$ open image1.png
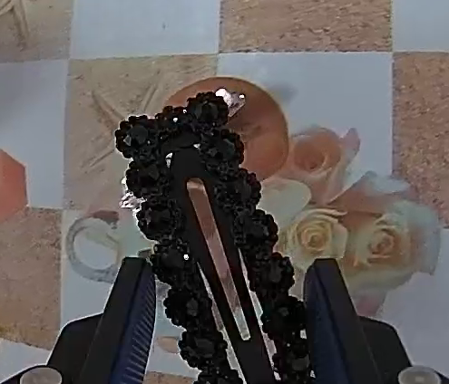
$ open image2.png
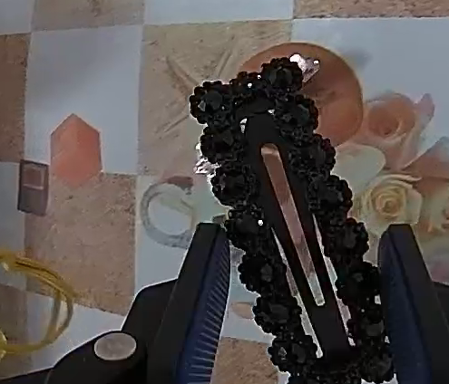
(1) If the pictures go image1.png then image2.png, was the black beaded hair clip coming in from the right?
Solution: no
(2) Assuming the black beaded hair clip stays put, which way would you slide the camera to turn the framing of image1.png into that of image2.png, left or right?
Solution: left
